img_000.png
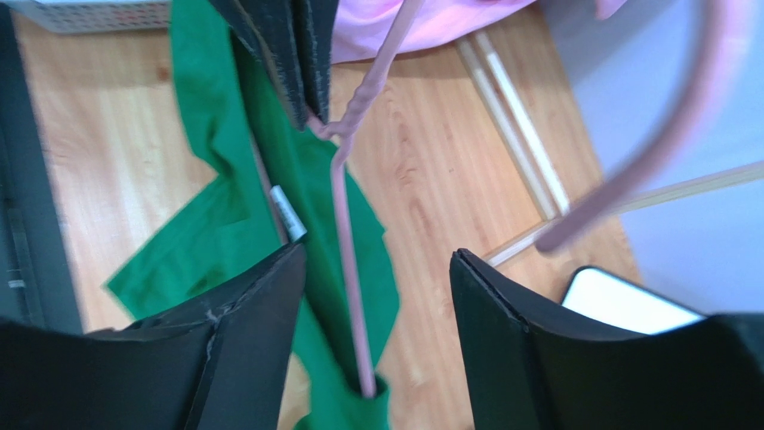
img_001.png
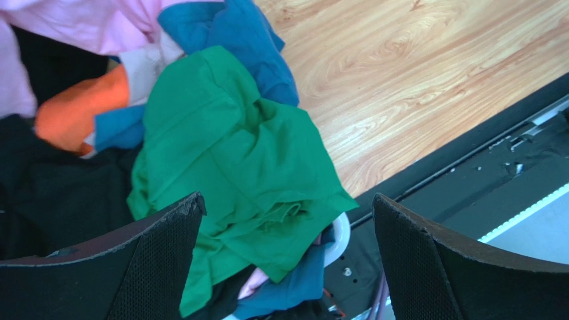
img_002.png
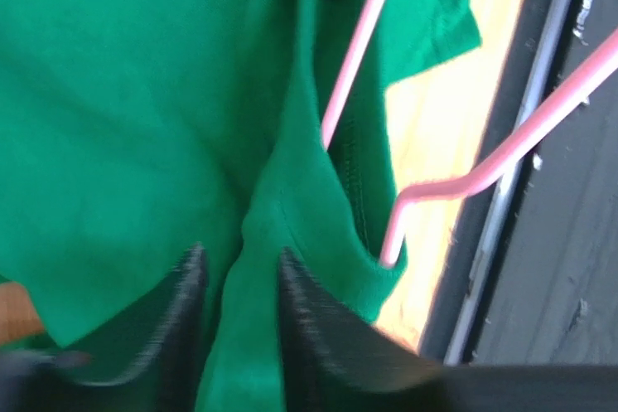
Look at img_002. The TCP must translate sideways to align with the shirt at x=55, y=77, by 2.4 inches left.
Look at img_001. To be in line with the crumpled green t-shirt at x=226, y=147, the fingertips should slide 2.0 inches left.
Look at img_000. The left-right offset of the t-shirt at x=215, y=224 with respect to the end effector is 6.6 inches left.
